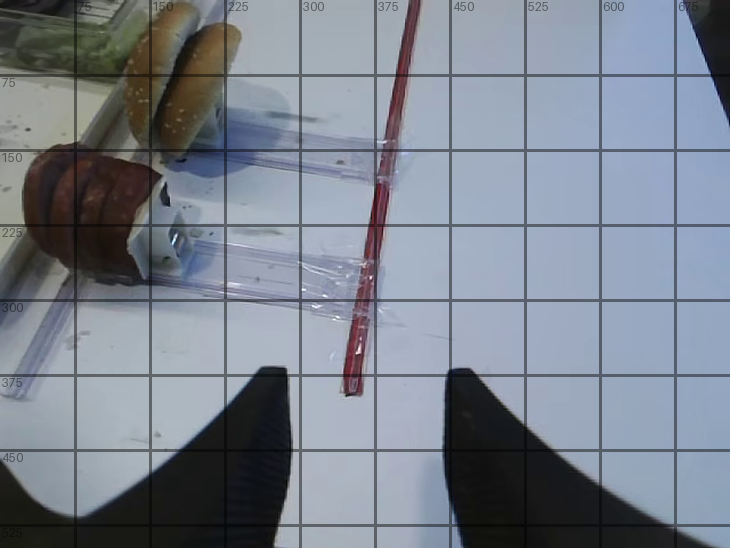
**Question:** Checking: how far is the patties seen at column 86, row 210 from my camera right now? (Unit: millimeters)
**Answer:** 285

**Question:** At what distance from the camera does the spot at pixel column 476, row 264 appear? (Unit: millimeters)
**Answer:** 352

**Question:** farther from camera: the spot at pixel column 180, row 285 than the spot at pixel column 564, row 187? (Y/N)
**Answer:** N

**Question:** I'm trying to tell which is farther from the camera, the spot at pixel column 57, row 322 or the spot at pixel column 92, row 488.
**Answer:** spot at pixel column 57, row 322

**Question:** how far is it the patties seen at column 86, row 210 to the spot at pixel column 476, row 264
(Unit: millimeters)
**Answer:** 224

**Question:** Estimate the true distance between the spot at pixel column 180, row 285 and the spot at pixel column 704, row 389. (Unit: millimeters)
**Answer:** 302

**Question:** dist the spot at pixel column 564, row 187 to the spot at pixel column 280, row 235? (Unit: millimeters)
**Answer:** 202

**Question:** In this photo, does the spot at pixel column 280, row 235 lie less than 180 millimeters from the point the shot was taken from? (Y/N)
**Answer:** N

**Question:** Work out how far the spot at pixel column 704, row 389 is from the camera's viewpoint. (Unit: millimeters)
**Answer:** 312

